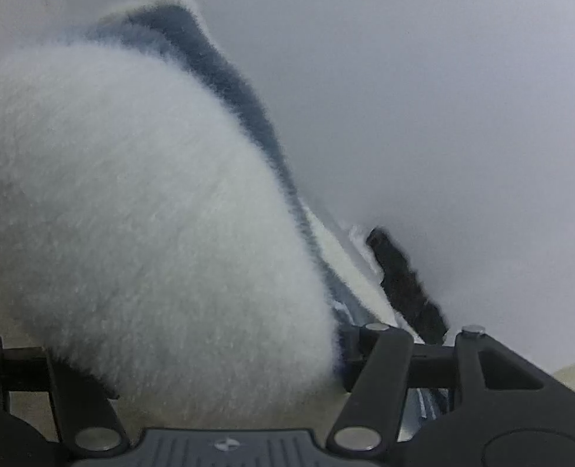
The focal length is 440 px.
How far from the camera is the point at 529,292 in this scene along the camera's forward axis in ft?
3.972

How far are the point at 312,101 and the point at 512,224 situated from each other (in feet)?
2.290

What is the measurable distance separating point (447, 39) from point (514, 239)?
632 millimetres

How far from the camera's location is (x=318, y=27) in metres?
0.893

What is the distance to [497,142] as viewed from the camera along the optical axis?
1052 mm

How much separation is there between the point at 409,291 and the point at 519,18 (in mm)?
730

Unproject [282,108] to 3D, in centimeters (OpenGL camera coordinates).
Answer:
(-0.7, 28.2, -98.2)

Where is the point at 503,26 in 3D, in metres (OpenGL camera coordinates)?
(0.538, 0.486, -0.898)

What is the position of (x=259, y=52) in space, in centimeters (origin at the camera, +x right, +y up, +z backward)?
(-5.3, 39.3, -91.4)

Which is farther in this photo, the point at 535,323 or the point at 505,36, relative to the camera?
the point at 535,323

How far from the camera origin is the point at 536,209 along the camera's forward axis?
3.833 feet

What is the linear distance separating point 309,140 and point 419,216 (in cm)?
37.1

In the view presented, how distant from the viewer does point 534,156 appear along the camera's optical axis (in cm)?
108.0

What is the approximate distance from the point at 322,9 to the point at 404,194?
50.0 cm

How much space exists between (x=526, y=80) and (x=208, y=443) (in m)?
1.179

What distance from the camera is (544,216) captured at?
3.888ft

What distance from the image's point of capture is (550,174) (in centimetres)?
111.2

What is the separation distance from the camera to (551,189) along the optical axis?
3.734 ft

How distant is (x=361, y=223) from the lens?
1148 mm

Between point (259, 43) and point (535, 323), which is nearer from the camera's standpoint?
point (259, 43)

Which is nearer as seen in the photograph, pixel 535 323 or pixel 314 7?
pixel 314 7
